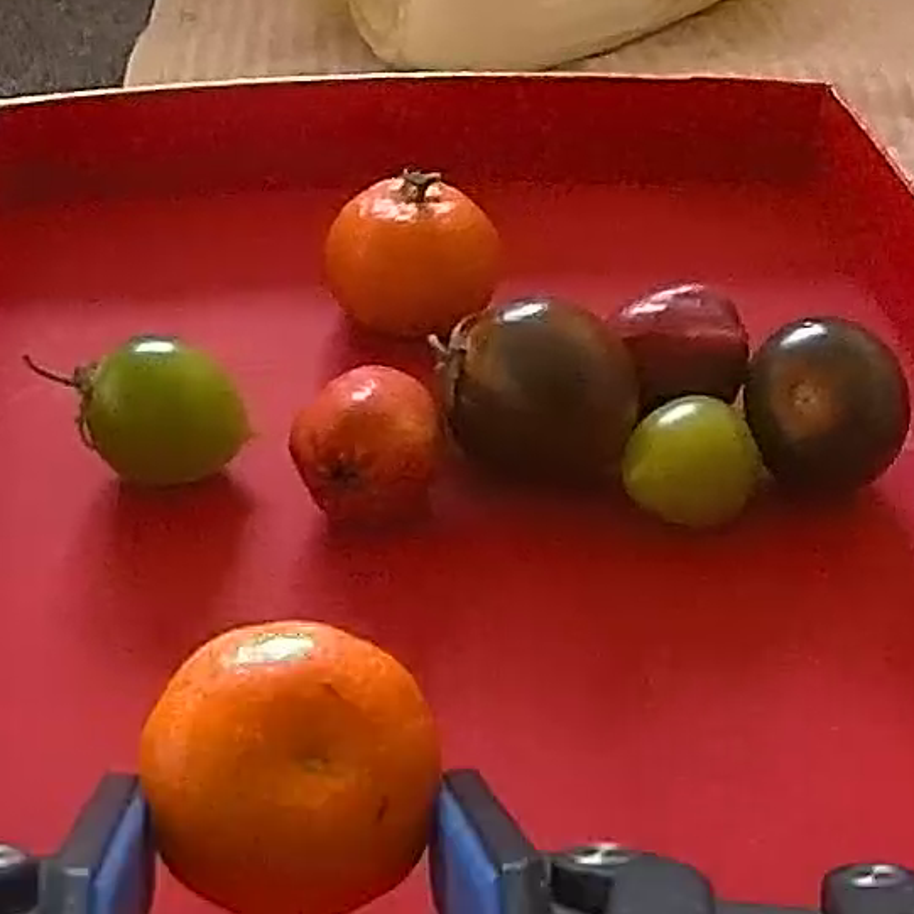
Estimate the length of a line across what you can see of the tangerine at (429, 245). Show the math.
True span ~ 4.0 cm
Edges: (337, 304), (484, 211)
Span in the image = sqrt((484 - 337)**2 + (304 - 211)**2) = 174 px
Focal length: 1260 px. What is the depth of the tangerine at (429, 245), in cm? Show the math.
Distance from the camera = focal length * true span / span in the image = 1260 * 4.0 / 174 = 29.0 cm
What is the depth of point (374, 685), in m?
0.15
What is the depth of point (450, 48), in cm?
37.2
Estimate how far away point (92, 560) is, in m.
0.25
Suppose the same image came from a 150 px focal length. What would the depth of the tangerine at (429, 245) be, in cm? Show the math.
Distance from the camera = focal length * true span / span in the image = 150 * 4.0 / 174 = 3.4 cm
